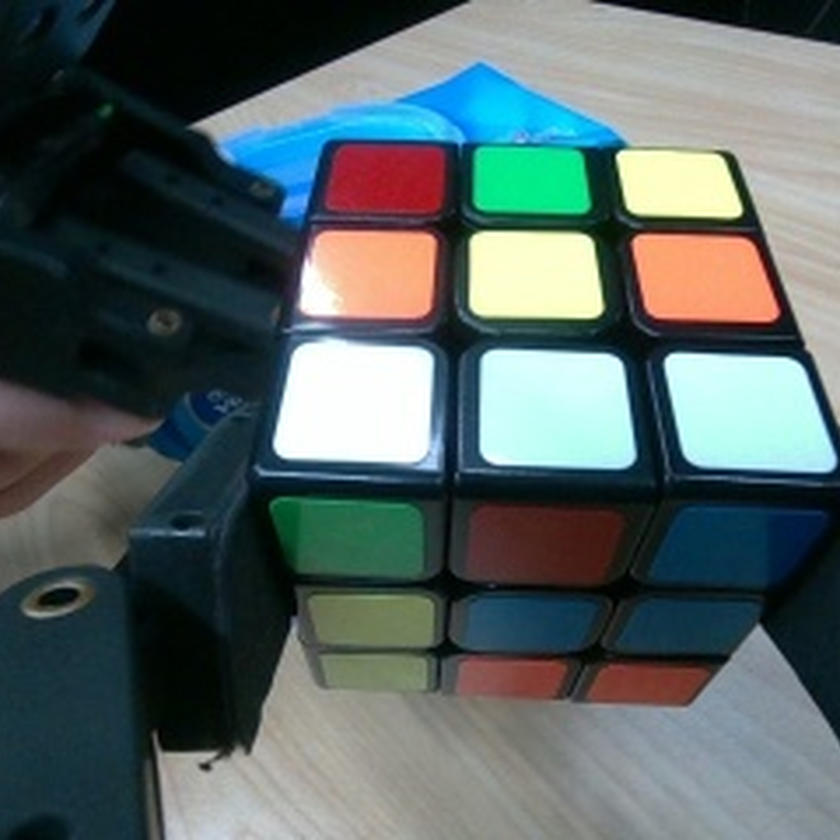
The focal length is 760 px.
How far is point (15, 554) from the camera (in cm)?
25.9
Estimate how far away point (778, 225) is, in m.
0.321
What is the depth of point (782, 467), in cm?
7.0
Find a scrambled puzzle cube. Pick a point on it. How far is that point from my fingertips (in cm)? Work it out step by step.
Where the fingertips would meet: at (503, 463), depth ≈ 11.2 cm
Scrambled puzzle cube: at (554, 474), depth ≈ 6.9 cm
Ahead = object depth - fingertip depth = 6.9 - 11.2 = -4.3 cm
Right of the fingertips ≈ 0.1 cm
Down from the fingertips ≈ -0.2 cm
Straight-line distance = √(ahead² + right² + down²) = √((-4.3)² + 0.1² + (-0.2)²) = 4.3 cm
